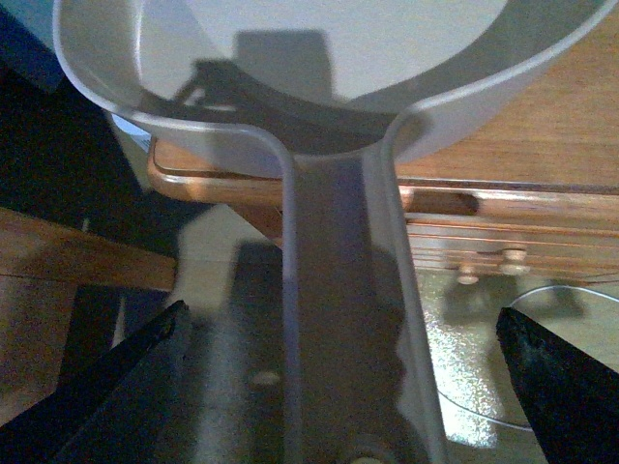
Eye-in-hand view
Estimate the depth separation of the point at (481, 155) relative to the dustpan handle seen at (339, 242). Answer in centimeters. Leave out the unit. 6.5
Please tell me the depth of the point at (26, 374) as seen from the camera. Answer in centimeters. Leave out the unit. 41.4
If I'm looking through this camera, how far away is the point at (217, 80) (centimeters)? Leave out the unit. 18.7
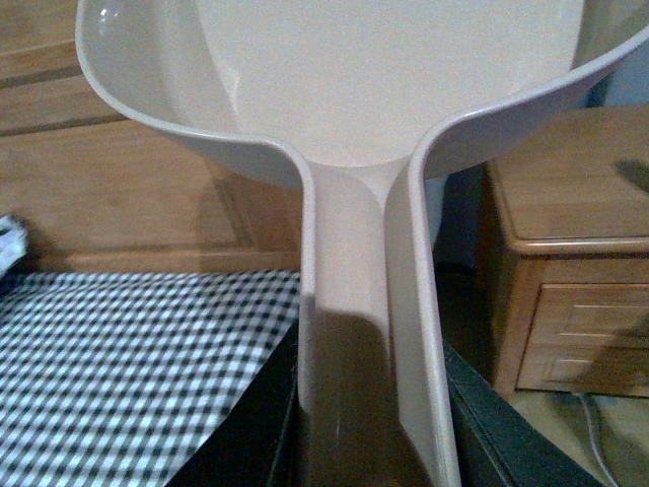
Estimate the depth separation of the beige dustpan seen at (385, 81) relative to the point at (345, 216). Answer in centimeters. Leave out the unit. 7.7
Please tell me the depth of the black-and-white checked bedcover seen at (122, 356) as seen from the camera. Answer in centimeters. Leave out the unit. 54.1
If I'm looking through this camera, how far away is the point at (276, 259) (centimeters)? Leave out the unit. 63.0
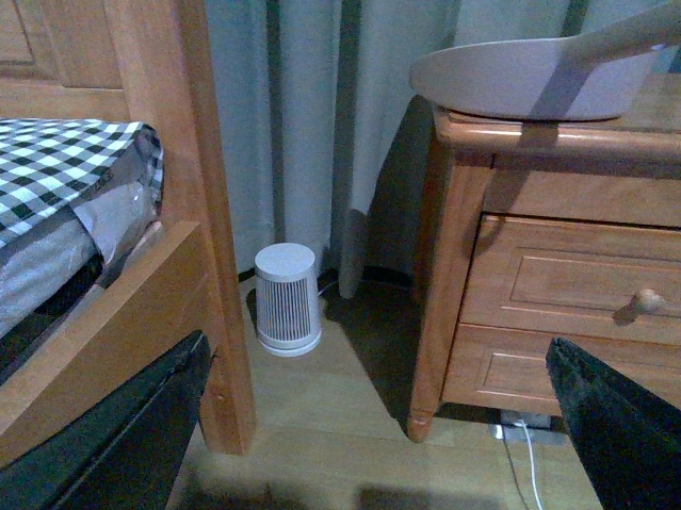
Estimate the depth separation of the point at (241, 414) relative to the point at (99, 458). Answer in centimeters. Leave out the unit. 53.2
Please tell me the depth of the bed seen at (213, 212) as seen from the camera. Answer in centimeters. Leave out the unit. 44.2
If I'm looking through this camera, how far away is the point at (244, 416) (centimeters)? Leave out the unit. 61.2
